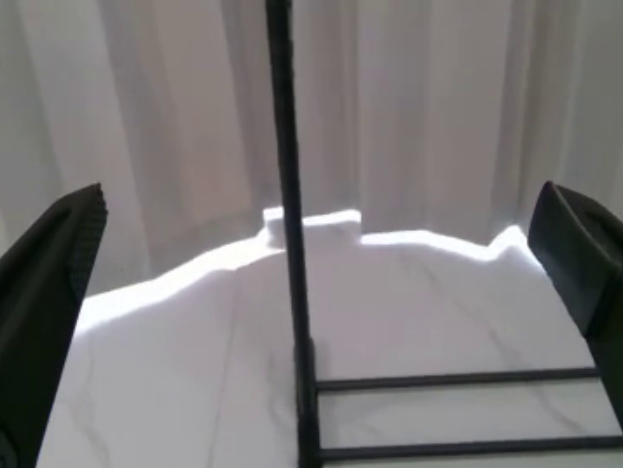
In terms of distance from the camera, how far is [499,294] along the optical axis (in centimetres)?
123.9

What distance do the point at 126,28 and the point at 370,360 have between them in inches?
30.48

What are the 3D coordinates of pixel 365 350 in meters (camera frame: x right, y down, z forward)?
(0.100, 0.223, 1.112)

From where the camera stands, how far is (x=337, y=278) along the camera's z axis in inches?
50.63

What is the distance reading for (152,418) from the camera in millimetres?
980

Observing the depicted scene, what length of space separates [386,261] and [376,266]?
0.098 feet

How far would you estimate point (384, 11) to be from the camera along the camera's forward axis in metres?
1.042

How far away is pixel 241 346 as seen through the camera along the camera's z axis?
1119 millimetres

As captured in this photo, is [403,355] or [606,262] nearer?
[606,262]

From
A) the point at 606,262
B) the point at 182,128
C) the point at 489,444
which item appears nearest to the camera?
the point at 606,262

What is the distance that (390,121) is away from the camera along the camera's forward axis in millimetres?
1142

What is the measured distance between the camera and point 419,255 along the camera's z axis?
1350 millimetres

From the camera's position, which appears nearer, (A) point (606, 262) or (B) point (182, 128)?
(A) point (606, 262)

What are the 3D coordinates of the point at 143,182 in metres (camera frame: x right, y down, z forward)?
(-0.356, -0.108, 1.180)

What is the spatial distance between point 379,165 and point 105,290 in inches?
26.16

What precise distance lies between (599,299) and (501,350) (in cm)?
97.7

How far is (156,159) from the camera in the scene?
3.845 feet

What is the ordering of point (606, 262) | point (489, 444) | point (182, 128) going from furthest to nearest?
point (182, 128)
point (489, 444)
point (606, 262)

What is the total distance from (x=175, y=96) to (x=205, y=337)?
49.0 cm

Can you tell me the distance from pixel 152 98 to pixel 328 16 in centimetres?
38.8

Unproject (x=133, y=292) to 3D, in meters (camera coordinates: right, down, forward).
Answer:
(-0.400, 0.131, 1.253)

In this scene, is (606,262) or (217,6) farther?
(217,6)

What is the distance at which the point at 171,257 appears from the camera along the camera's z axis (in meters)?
1.304
